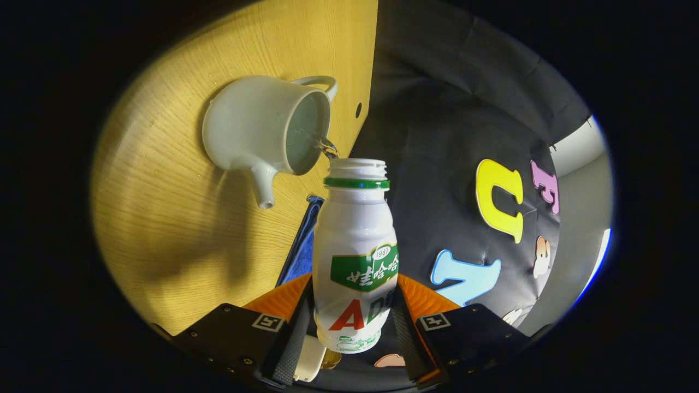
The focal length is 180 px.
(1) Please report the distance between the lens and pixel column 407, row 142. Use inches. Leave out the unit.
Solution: 20.3
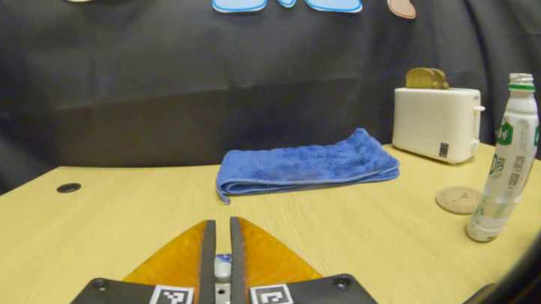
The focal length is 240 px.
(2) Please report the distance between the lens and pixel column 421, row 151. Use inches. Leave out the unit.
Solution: 19.5
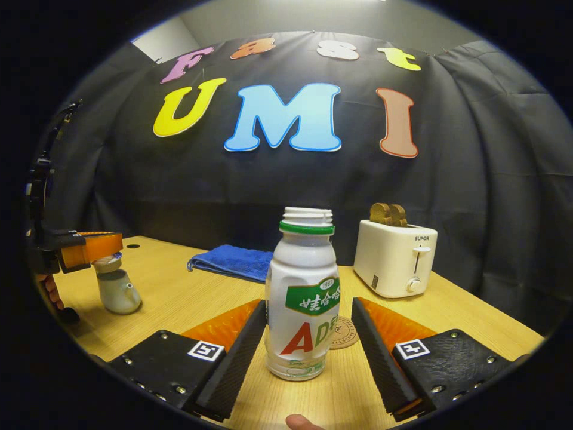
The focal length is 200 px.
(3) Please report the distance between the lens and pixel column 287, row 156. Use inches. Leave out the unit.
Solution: 20.5
